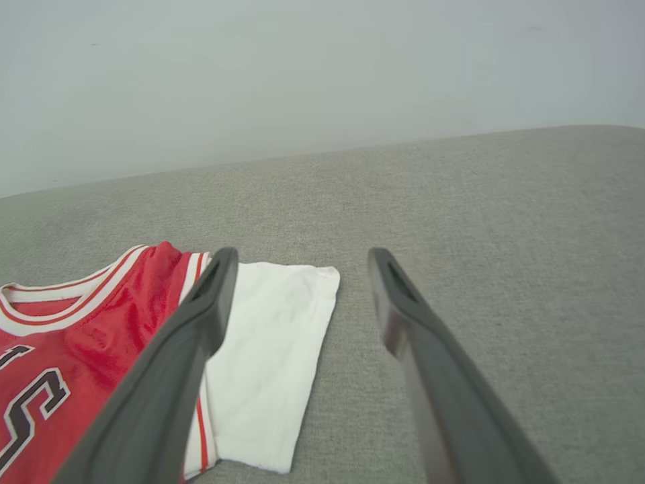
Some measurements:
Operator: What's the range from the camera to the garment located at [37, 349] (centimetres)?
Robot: 19.8 cm.
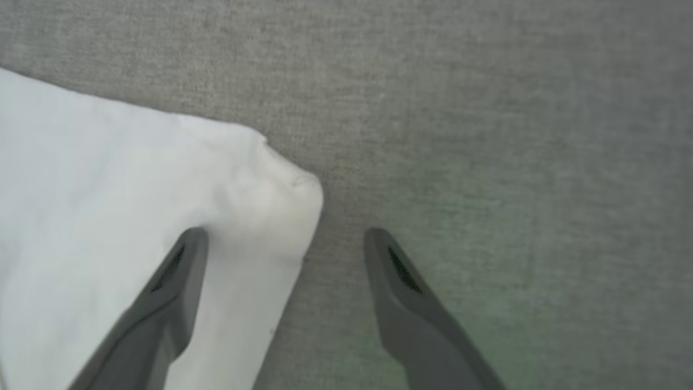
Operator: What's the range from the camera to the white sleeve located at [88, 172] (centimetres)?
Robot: 10.6 cm.
